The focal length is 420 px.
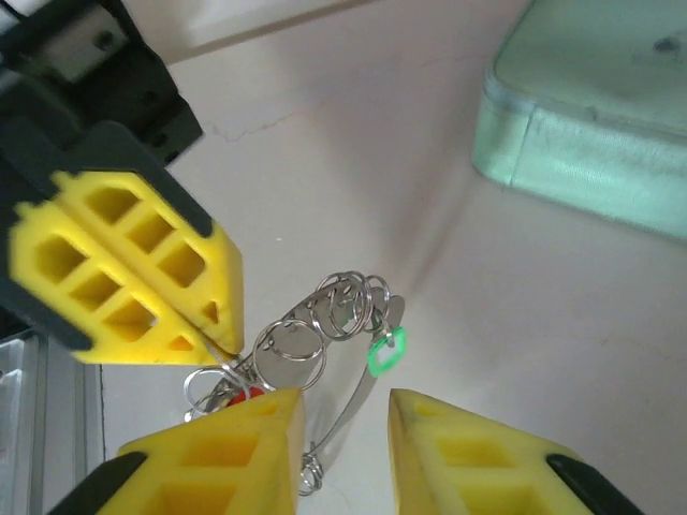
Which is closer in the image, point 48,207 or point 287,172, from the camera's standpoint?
point 48,207

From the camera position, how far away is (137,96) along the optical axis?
13.6 centimetres

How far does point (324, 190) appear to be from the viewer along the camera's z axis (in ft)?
1.324

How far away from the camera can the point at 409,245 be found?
14.02 inches

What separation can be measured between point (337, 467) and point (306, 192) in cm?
24.2

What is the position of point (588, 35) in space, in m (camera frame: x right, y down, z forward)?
(0.208, -0.186, 0.350)

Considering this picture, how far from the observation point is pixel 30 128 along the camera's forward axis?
4.07 inches

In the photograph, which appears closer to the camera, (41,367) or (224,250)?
(224,250)

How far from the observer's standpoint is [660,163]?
0.289m

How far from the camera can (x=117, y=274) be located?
109 millimetres

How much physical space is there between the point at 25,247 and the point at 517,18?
1.383 ft

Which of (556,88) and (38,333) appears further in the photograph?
(38,333)

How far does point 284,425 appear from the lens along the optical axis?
7.3cm

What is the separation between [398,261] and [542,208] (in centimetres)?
13.5

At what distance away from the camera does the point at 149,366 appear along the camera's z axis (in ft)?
1.049

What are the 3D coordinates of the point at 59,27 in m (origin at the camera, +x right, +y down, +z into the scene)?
(-0.077, -0.063, 0.114)

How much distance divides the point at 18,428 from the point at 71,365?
0.169 feet
